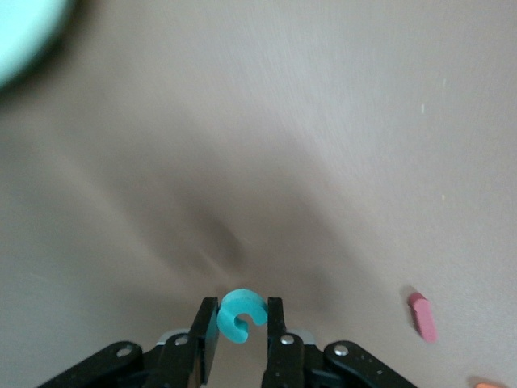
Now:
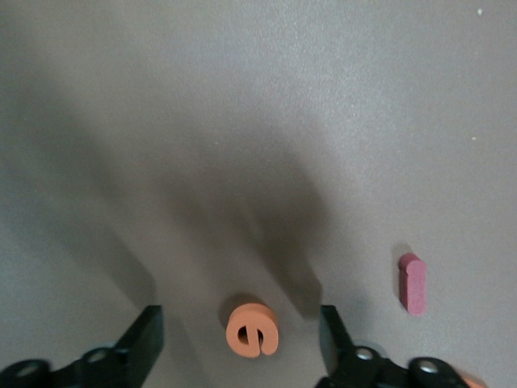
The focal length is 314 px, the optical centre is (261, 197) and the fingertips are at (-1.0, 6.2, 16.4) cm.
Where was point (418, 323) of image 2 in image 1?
[434, 348]
